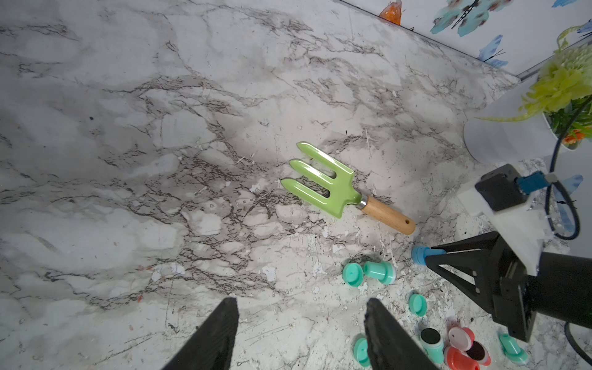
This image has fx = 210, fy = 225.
- Q: lateral offset of the blue stamp at (418, 254) from the end effector's fingertips.
(1) 16.5 cm right
(2) 16.5 cm left
- 1
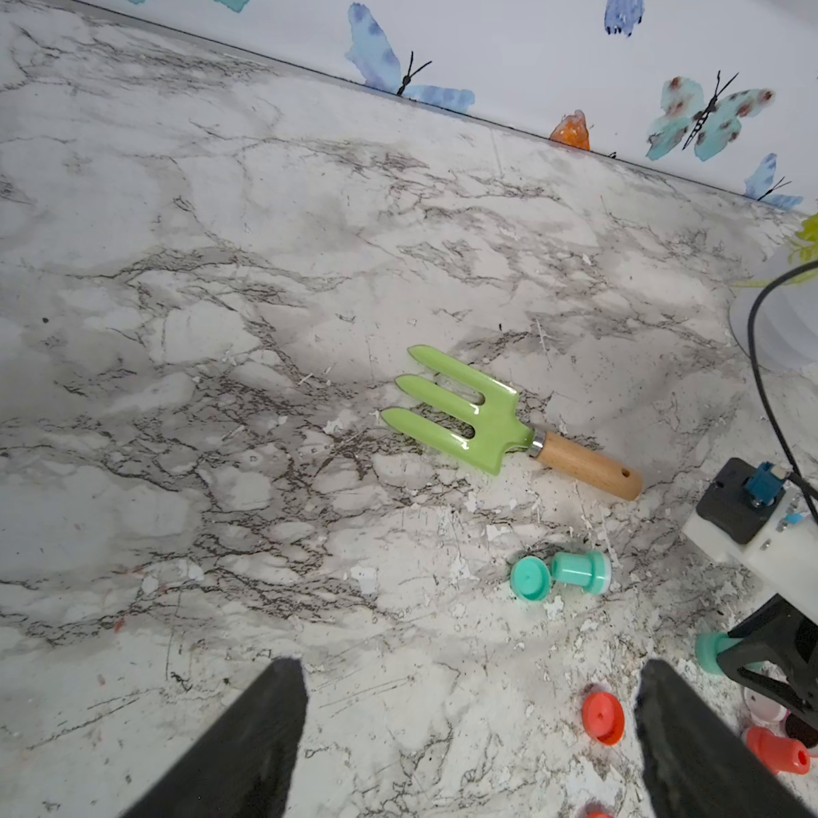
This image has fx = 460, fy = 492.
- Q: lateral offset of the red cap at (602, 716) from the end effector's fingertips.
(1) 8.6 cm right
(2) 8.6 cm left
- 1
